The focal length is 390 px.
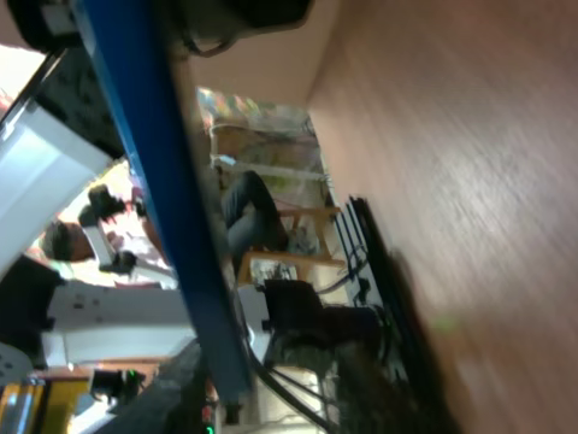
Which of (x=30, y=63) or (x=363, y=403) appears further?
(x=30, y=63)

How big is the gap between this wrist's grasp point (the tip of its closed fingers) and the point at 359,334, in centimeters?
34.5

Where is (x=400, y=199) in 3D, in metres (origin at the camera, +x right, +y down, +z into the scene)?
(0.135, -0.021, 0.482)

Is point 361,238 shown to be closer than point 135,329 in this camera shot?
No

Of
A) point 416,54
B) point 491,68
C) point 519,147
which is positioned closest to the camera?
point 519,147

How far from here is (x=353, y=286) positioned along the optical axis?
513mm

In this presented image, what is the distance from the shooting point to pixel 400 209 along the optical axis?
480 mm

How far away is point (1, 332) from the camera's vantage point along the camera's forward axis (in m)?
0.29

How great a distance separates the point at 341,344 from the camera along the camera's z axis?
407mm

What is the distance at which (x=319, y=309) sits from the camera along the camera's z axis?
1.351 ft

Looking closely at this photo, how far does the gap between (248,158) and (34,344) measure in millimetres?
2226

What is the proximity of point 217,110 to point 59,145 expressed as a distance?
243.1 cm

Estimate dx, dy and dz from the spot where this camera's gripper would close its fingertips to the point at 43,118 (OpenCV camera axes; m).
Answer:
(-0.131, -0.089, 0.114)

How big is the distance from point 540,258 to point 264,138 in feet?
7.69

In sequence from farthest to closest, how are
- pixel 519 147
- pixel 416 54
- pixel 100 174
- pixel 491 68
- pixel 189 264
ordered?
1. pixel 416 54
2. pixel 491 68
3. pixel 519 147
4. pixel 100 174
5. pixel 189 264

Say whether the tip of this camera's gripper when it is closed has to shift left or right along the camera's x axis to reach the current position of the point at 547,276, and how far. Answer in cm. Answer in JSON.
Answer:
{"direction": "right", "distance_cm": 19.5}

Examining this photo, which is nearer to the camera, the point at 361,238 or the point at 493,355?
the point at 493,355

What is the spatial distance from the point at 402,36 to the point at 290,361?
41.8 cm

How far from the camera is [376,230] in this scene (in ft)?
1.73

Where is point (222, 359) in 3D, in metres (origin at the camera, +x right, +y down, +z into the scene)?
(-0.012, 0.025, 0.068)

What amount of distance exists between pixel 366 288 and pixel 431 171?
15.9cm

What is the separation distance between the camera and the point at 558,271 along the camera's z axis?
0.941 feet

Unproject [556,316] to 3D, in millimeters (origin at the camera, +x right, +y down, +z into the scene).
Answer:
(191, 71, 285)

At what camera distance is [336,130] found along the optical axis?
677 mm

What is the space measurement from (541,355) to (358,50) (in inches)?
19.79

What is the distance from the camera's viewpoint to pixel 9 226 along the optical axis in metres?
0.25

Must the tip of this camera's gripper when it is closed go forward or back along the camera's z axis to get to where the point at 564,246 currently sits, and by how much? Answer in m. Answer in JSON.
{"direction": "forward", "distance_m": 0.190}
